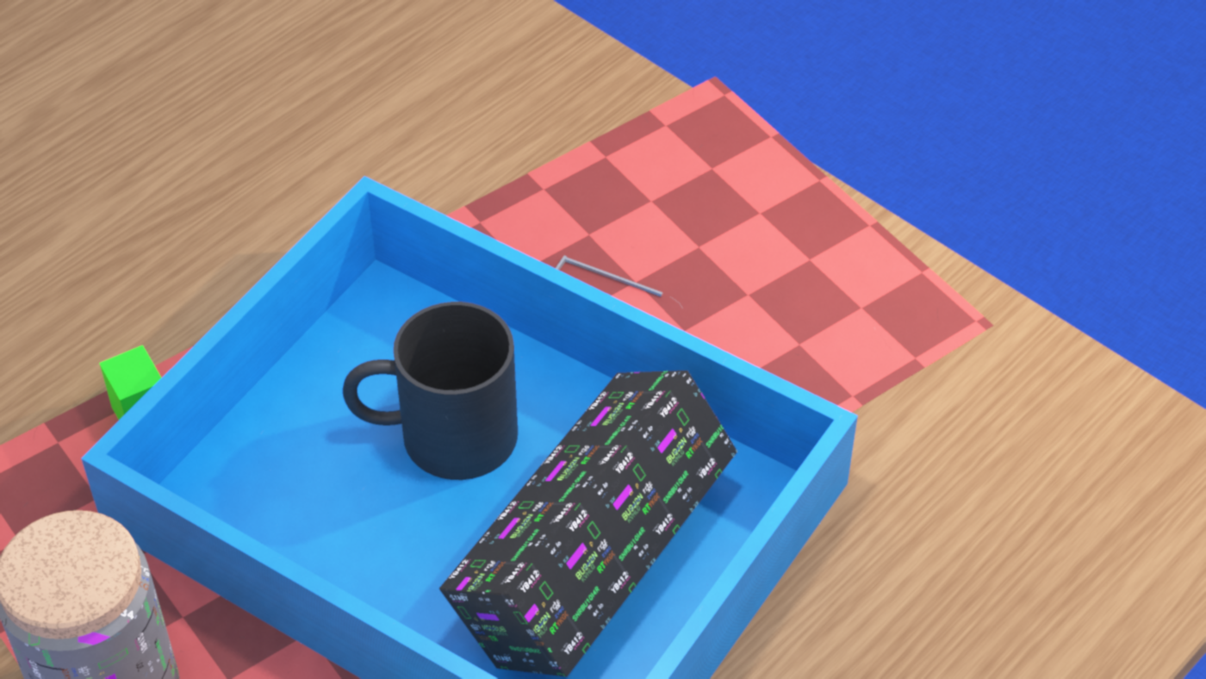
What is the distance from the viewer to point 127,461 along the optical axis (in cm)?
139.0

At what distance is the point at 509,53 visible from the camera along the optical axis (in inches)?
67.60

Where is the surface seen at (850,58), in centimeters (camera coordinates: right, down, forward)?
(34.6, -39.2, 297.4)

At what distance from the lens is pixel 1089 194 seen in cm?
280.5

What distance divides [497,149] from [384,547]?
37.9cm

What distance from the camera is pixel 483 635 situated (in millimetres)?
1322

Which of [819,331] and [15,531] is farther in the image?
[819,331]

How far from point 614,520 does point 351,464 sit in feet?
0.711

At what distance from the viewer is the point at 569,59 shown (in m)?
1.713

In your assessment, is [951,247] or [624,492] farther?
[951,247]

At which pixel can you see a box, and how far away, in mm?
[589, 522], 1314 mm

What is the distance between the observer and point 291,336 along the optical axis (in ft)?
4.948

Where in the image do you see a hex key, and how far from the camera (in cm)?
[607,275], 155.9 cm

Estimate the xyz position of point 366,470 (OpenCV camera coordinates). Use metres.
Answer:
(-0.160, 0.088, 1.445)

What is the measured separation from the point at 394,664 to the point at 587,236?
0.415 metres

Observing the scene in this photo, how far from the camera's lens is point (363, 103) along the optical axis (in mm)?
1679

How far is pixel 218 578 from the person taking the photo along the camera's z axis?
136.6 cm

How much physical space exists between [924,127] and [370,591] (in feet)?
5.493

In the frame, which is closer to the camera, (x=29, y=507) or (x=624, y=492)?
(x=624, y=492)
